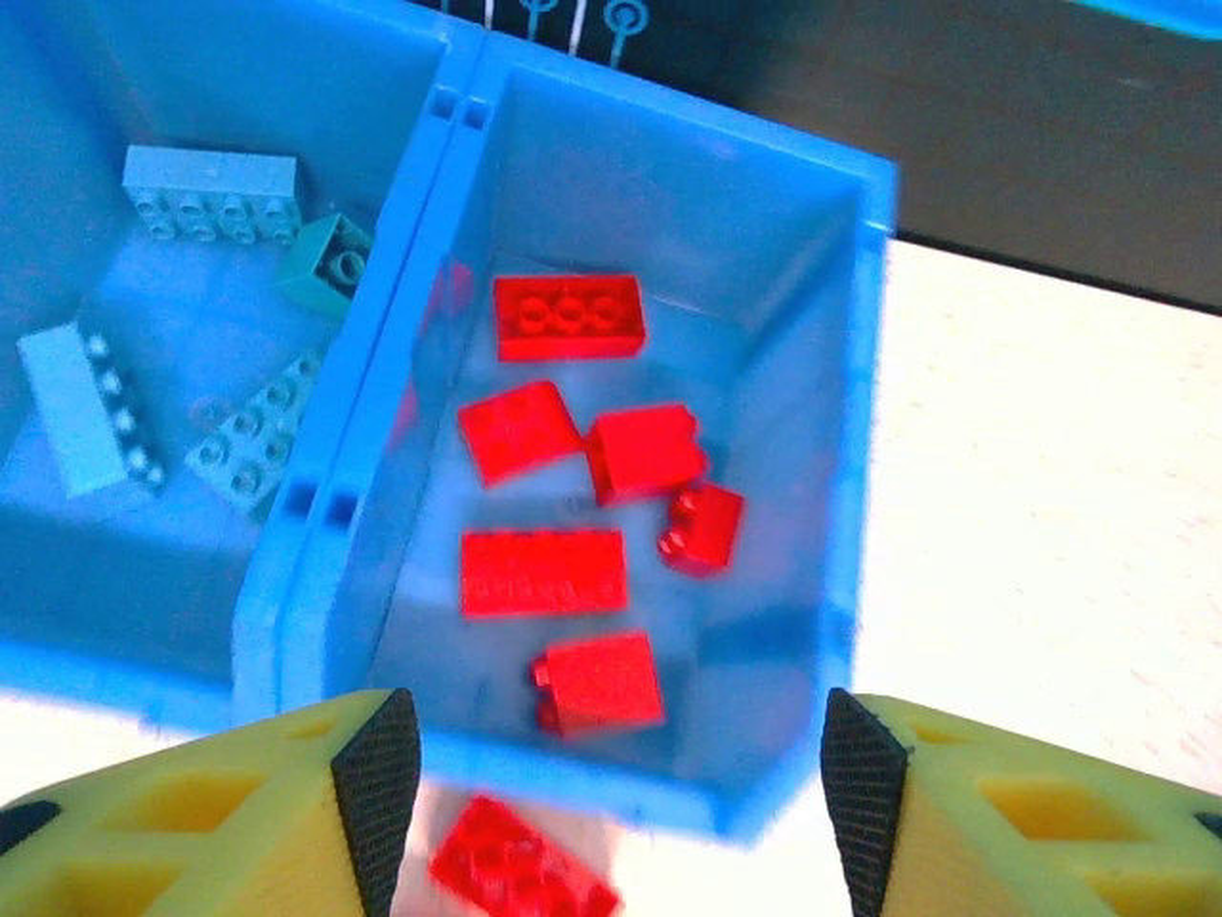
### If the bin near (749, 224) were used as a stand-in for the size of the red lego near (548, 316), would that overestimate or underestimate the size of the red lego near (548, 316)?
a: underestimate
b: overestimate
b

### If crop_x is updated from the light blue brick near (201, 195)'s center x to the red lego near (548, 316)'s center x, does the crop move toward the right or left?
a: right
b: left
a

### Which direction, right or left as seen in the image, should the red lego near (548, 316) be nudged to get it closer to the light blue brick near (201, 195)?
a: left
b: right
a

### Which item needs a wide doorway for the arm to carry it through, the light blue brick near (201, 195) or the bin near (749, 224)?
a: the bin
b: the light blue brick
a

